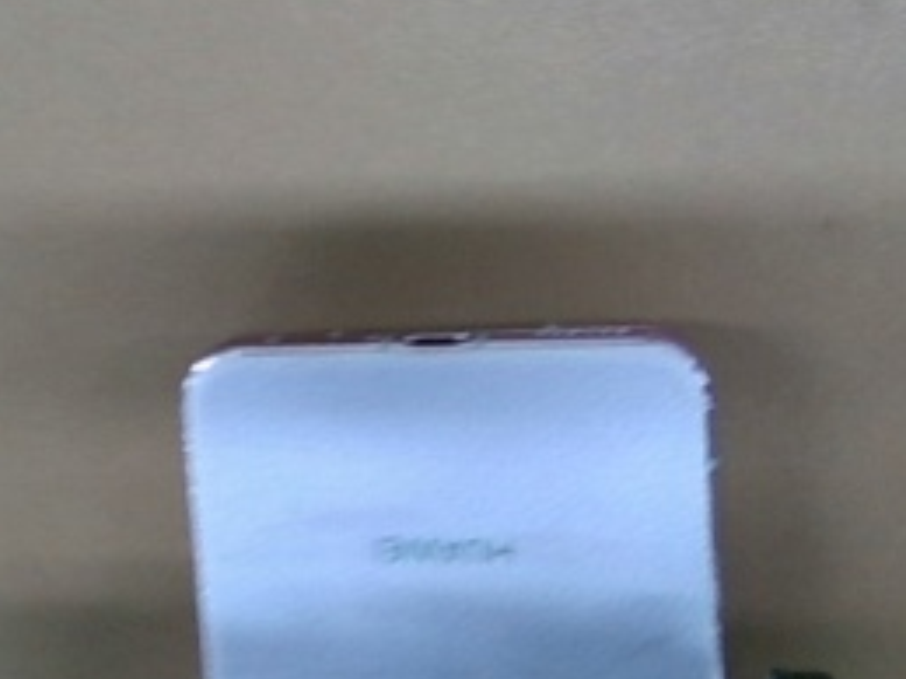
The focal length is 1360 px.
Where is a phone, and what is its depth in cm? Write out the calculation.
Pixel: (456, 526)
Edge pixels: (206, 636), (720, 622)
Apparent size = √((720 − 206)² + (636 − 622)²) = 514 px
True size ≈ 7.3 cm
Distance from the camera = focal length × true size ÷ apparent size = 1360 × 7.3 ÷ 514 = 19.3 cm
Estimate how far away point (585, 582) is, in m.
0.187
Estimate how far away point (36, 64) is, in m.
0.206
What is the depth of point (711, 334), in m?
0.198
